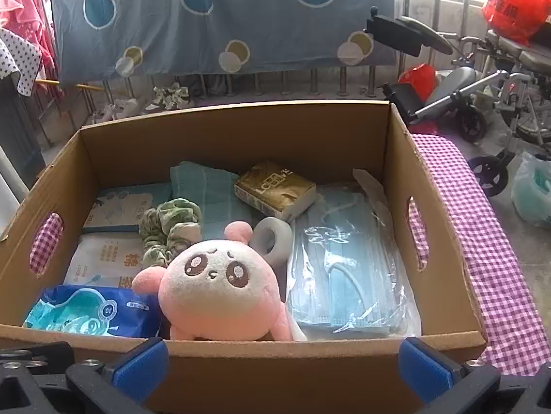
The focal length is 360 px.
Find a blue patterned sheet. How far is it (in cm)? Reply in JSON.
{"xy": [215, 2], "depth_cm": 130.0}
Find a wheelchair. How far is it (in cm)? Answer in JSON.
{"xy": [543, 84], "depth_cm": 75.2}
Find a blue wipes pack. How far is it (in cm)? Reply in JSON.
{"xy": [93, 311], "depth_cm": 27.8}
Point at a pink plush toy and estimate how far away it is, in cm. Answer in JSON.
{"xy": [221, 292], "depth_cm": 24.9}
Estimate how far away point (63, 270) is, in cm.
33.6
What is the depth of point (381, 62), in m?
1.467
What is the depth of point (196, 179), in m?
0.366
